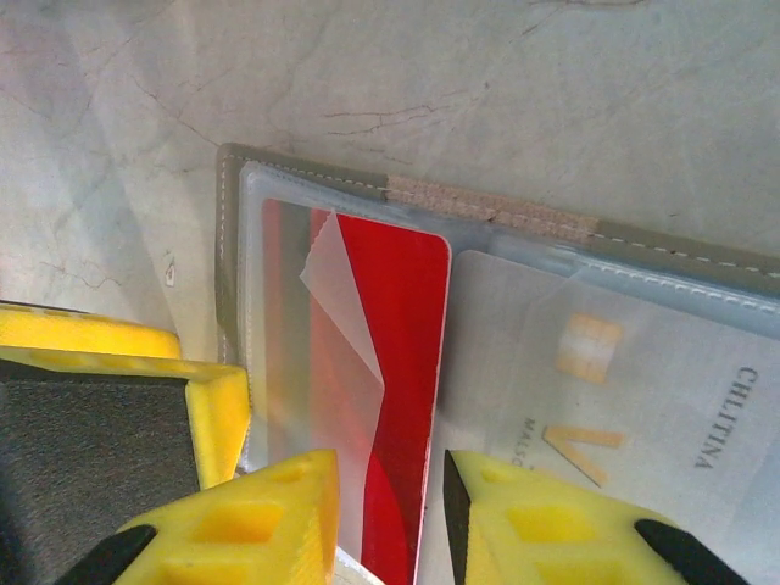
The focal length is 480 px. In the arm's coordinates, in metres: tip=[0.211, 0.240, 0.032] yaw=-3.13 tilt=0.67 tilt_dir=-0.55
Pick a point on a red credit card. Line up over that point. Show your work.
Red credit card: at (408, 367)
Going straight down, the gripper lands at: (418, 455)
Gap right in the image ~ -0.001 m
Gap up in the image ~ 0.019 m
Image right, in the arm's axes = (cos(yaw), sin(yaw)) = (cos(-3.13), sin(-3.13)) = (-1.000, -0.012)
Image up, in the arm's axes = (-sin(yaw), cos(yaw)) = (0.012, -1.000)
Move = gap right * image right + gap up * image up = -0.001 * (-1.000, -0.012) + 0.019 * (0.012, -1.000) = (0.001, -0.019) m
New position = tip + move = (0.211, 0.240) + (0.001, -0.019) = (0.212, 0.221) m
Length of the move = sqrt(0.001**2 + (-0.019)**2) = 0.019 m
Lined up to begin with (within 0.02 m)? 0.019 < 0.02, so yes
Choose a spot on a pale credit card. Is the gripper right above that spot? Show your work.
Pale credit card: at (611, 402)
Going straight down, the gripper lands at: (418, 455)
Gap right in the image ~ 0.036 m
Gap up in the image ~ 0.018 m
Image right, in the arm's axes = (cos(yaw), sin(yaw)) = (cos(-3.13), sin(-3.13)) = (-1.000, -0.012)
Image up, in the arm's axes = (-sin(yaw), cos(yaw)) = (0.012, -1.000)
Move = gap right * image right + gap up * image up = 0.036 * (-1.000, -0.012) + 0.018 * (0.012, -1.000) = (-0.036, -0.018) m
New position = tip + move = (0.211, 0.240) + (-0.036, -0.018) = (0.175, 0.222) m
Length of the move = sqrt((-0.036)**2 + (-0.018)**2) = 0.040 m
Lined up (within 0.02 m)? 0.040 >= 0.02, so no
